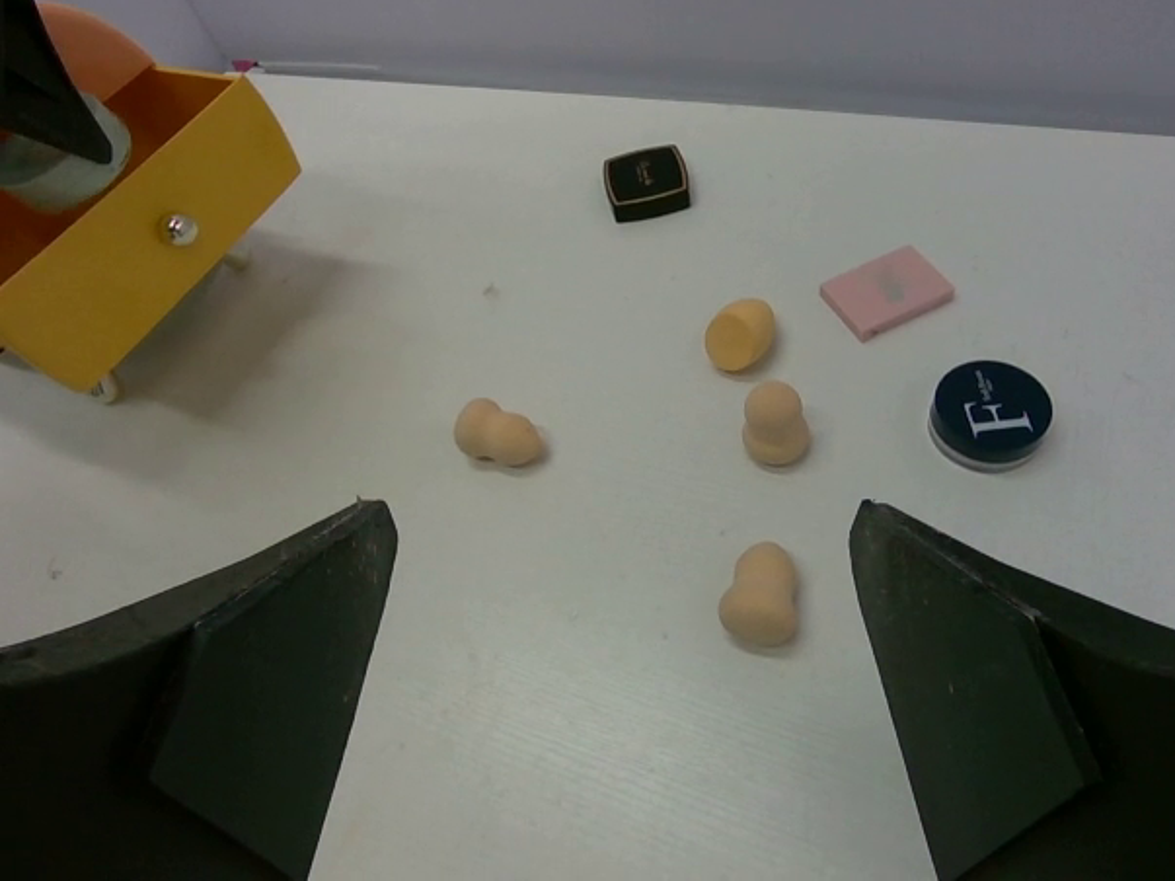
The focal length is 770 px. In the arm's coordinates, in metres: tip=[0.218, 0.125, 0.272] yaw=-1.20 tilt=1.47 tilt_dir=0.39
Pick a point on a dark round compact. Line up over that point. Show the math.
Dark round compact: at (992, 412)
Going straight down, the gripper lands at: (716, 775)
Error right in the image ≈ 0.171 m
Error up in the image ≈ 0.180 m
Image right, in the arm's axes = (cos(yaw), sin(yaw)) = (cos(-1.20), sin(-1.20)) = (0.362, -0.932)
Image up, in the arm's axes = (-sin(yaw), cos(yaw)) = (0.932, 0.362)
Move = error right * image right + error up * image up = 0.171 * (0.362, -0.932) + 0.180 * (0.932, 0.362) = (0.230, -0.094) m
Goal = tip + move = (0.218, 0.125) + (0.230, -0.094) = (0.448, 0.031) m
Length of the move = sqrt(0.230^2 + (-0.094)^2) = 0.248 m
Lined up before moving (within 0.02 m)? 0.248 >= 0.02, so no
